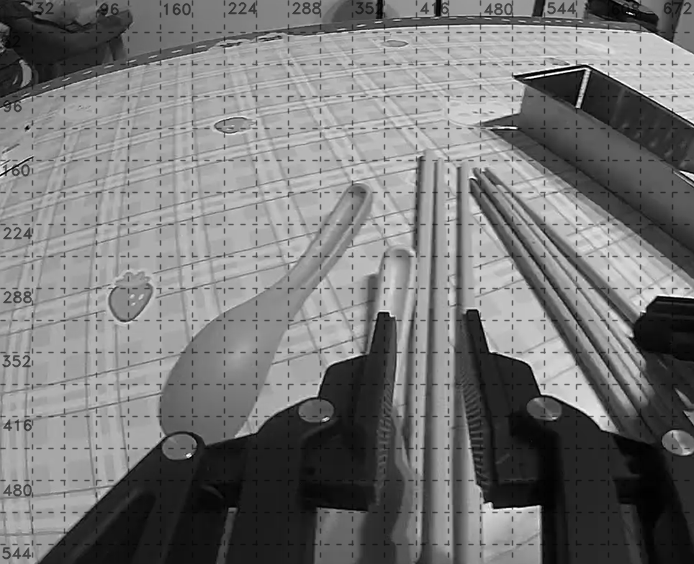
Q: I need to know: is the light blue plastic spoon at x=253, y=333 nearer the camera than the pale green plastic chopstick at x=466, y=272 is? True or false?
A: True
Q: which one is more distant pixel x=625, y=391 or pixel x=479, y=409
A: pixel x=625, y=391
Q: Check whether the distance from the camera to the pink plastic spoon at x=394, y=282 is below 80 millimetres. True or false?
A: False
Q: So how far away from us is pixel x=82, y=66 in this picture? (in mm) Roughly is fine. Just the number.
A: 813
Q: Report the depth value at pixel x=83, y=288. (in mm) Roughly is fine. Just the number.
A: 198
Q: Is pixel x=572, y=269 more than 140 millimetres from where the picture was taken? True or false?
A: True
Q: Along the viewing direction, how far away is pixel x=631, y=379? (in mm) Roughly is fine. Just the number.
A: 152
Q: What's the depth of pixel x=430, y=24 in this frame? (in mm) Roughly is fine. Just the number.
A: 478
